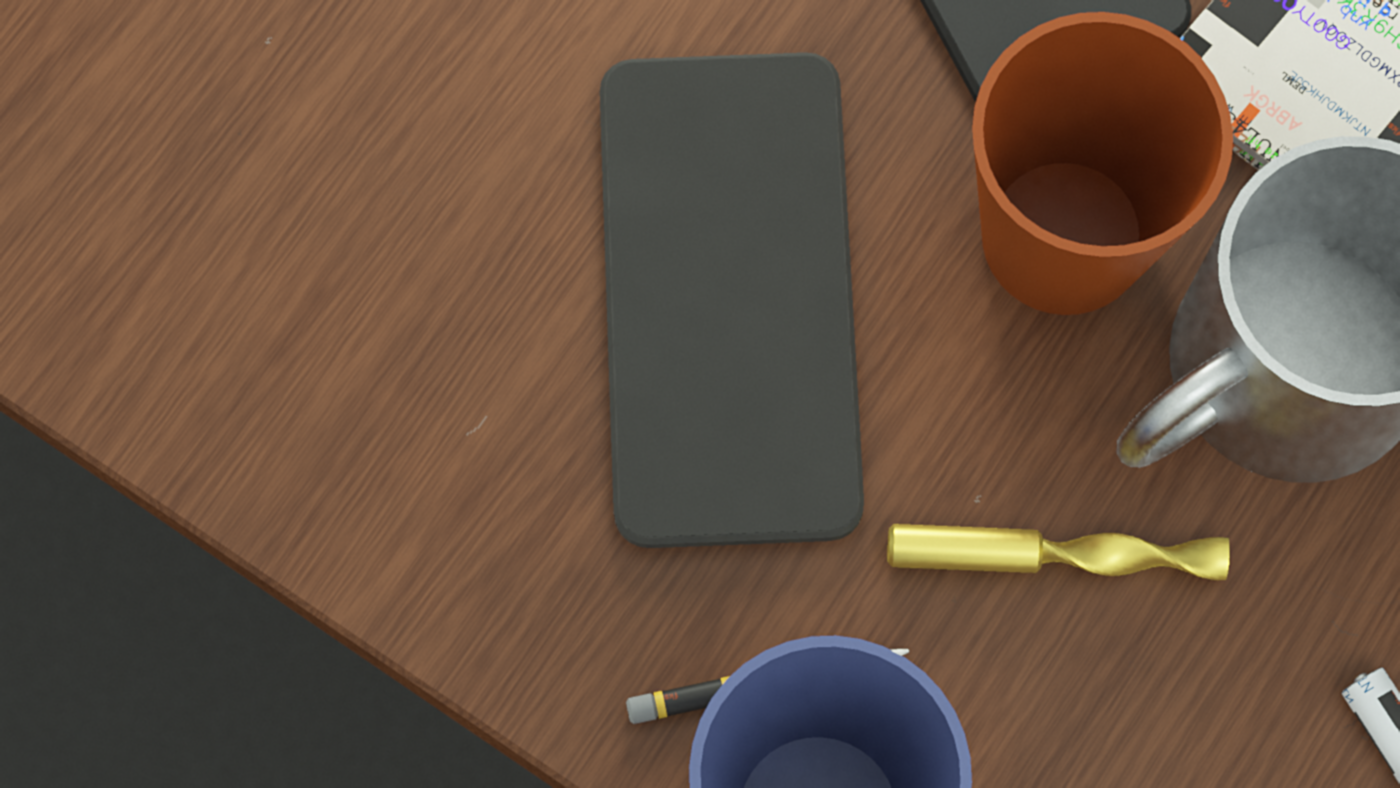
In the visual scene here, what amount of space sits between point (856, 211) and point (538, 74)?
0.111 meters

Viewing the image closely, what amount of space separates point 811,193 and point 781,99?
0.033 meters

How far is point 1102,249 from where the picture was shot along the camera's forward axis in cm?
82.3

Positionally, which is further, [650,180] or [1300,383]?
[650,180]

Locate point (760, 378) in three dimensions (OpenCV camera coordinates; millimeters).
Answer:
(19, -5, 900)

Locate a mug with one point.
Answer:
(1301, 314)

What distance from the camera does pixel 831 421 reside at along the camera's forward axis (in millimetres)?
896

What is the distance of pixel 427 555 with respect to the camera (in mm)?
893

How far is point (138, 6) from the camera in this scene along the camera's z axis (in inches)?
37.07

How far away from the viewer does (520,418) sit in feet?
2.969

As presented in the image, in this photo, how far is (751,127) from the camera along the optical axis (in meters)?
0.922

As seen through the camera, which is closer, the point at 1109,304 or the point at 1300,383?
the point at 1300,383

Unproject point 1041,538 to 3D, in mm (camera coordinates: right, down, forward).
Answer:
(103, 43, 883)

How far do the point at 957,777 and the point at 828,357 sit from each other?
163 mm

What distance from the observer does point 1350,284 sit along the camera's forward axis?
0.912 metres

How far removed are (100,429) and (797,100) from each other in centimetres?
23.9

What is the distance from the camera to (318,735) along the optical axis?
66.03 inches

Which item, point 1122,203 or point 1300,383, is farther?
point 1122,203
